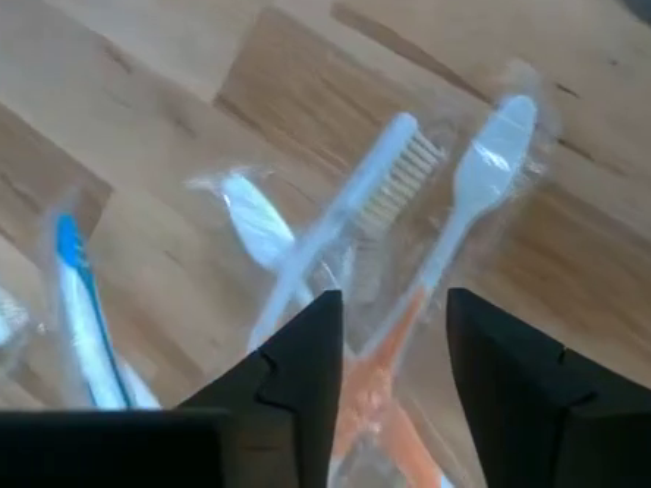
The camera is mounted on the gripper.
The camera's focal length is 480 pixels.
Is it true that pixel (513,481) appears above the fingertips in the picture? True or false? False
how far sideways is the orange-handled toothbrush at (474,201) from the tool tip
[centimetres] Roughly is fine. Right by 2 cm
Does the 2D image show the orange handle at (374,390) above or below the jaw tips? Below
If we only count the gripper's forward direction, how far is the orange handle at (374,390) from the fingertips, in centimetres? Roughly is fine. Around 2 cm
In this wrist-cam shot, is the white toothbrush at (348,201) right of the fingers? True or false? False
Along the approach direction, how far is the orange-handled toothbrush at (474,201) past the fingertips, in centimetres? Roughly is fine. Around 3 cm
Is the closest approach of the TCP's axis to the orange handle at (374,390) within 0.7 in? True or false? False
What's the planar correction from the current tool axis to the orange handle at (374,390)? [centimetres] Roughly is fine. Left by 1 cm / down by 4 cm
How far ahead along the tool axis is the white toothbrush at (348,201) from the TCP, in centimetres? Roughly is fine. Around 4 cm
